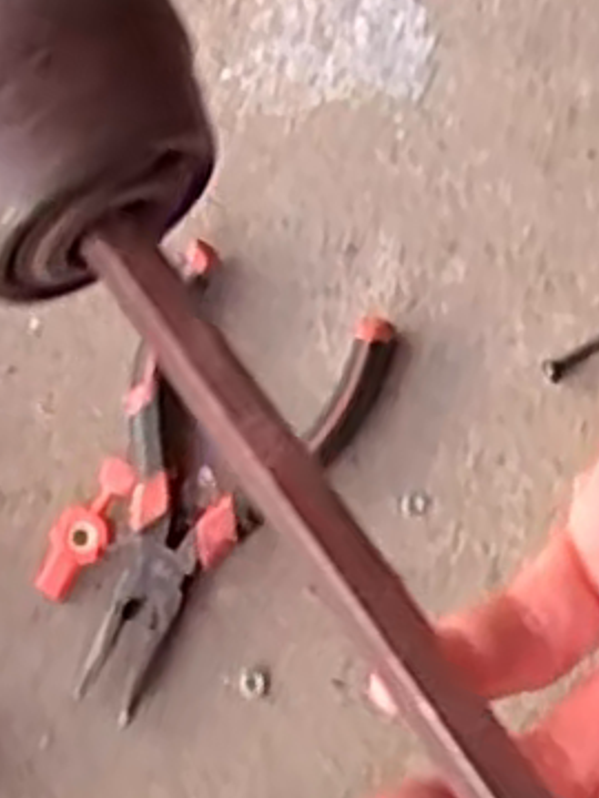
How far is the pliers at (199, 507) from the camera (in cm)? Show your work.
Edges: (202, 241), (119, 724)
True size across the view ≈ 15.6 cm
Size in the image = √((202 − 119)² + (724 − 241)²) = 490 px
Focal length ≈ 1480 px
Distance from the camera = focal length × true size / size in the image = 1480 × 15.6 / 490 = 47.1 cm
